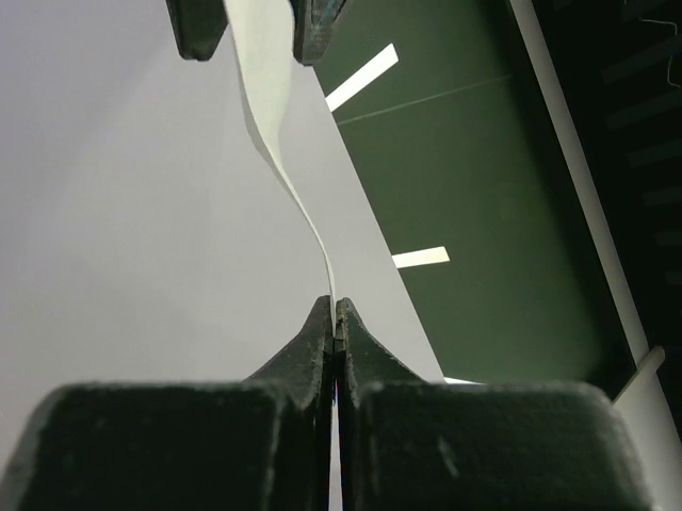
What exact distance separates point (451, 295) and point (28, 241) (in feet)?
3.35

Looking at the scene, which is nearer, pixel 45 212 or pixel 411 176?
pixel 45 212

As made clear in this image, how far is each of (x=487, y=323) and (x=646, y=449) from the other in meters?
0.73

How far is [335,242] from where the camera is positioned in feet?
2.59

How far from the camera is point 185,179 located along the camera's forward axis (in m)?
0.69

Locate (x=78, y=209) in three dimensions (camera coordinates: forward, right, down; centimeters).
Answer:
(61.4, -38.7, -7.1)

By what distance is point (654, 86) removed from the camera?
1.22 metres

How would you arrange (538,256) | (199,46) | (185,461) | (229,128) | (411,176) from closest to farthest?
(185,461)
(199,46)
(229,128)
(411,176)
(538,256)

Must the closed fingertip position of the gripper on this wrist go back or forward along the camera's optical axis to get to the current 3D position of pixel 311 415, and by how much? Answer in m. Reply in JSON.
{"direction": "back", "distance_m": 0.107}

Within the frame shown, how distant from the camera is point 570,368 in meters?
1.41

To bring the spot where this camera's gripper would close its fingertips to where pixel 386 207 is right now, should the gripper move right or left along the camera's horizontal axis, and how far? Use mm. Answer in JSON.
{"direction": "right", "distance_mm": 135}

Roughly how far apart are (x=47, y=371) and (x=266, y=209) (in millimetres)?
410

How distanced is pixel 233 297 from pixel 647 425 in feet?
4.90

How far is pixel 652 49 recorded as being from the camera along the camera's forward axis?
1.20m

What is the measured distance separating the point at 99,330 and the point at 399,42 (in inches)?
42.81

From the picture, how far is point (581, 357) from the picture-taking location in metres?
1.43

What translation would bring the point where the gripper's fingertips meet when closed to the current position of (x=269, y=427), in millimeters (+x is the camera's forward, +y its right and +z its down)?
(-114, -4, -3)

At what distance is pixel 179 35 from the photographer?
16.0 centimetres

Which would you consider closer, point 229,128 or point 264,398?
point 264,398

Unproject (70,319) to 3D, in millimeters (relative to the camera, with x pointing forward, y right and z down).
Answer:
(593, -385, 90)

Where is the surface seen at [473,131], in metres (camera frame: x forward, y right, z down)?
(1.296, 0.419, -0.391)

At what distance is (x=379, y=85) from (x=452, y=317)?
70.4 cm

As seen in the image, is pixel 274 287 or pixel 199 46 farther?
pixel 274 287

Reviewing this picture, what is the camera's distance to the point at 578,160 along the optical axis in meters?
1.39

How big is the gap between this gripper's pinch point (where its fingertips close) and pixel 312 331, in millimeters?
40

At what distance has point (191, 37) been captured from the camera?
0.16m

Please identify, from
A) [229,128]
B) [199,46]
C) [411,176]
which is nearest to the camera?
[199,46]
